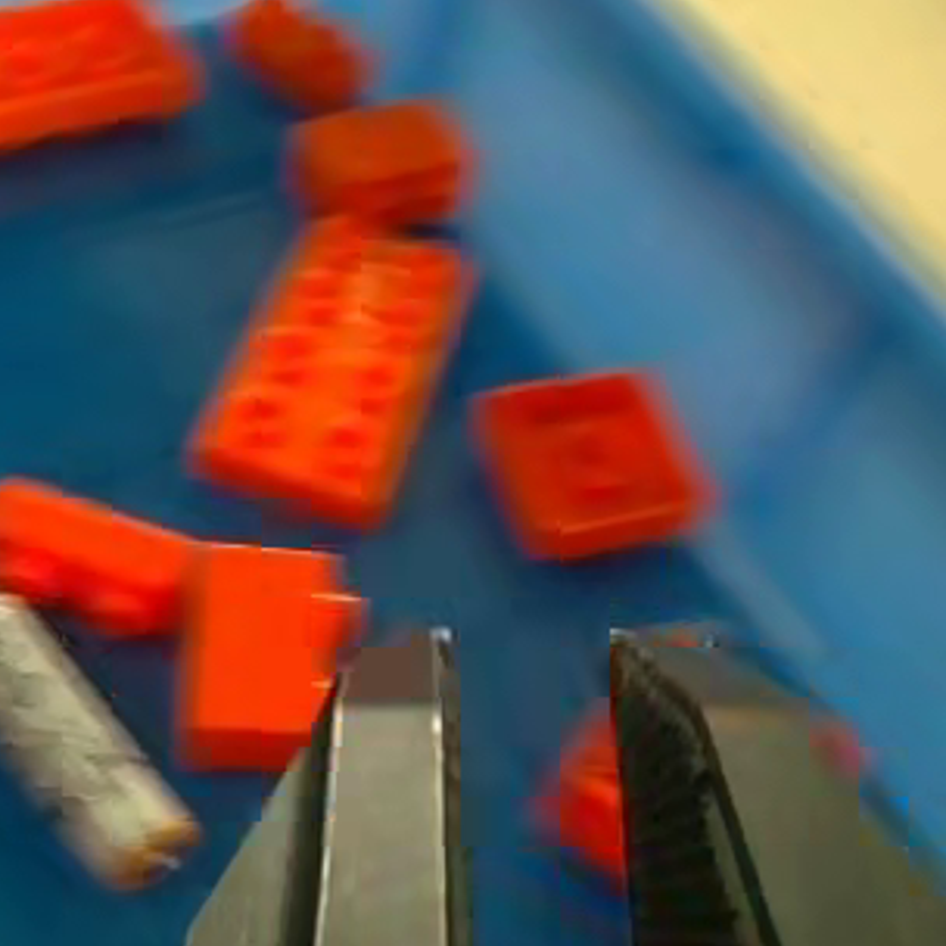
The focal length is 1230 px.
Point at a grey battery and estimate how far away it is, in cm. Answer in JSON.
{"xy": [54, 742], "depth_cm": 17.1}
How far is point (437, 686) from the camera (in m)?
0.08
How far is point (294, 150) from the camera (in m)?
0.26
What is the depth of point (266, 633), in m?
0.18
